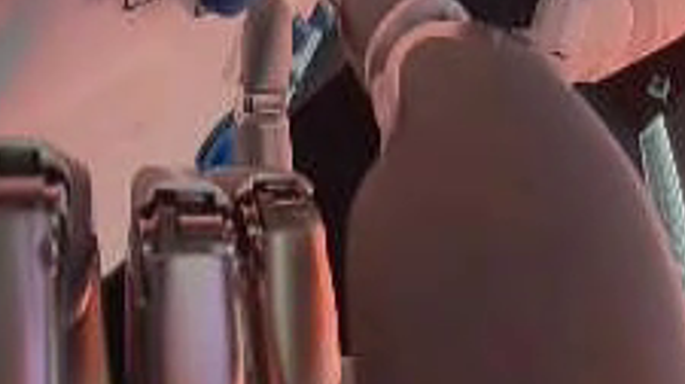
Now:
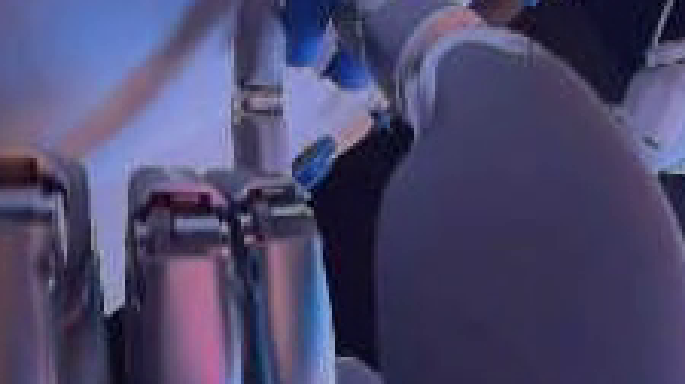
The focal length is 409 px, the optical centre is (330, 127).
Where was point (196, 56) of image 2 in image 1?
[62, 5]
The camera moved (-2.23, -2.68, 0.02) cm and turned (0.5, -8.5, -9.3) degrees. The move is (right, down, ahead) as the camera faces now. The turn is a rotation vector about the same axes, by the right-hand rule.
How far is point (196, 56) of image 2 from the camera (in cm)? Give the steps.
In image 1: (62, 5)
Lens distortion: too large to triangulate
Estimated depth: about 13.6 cm
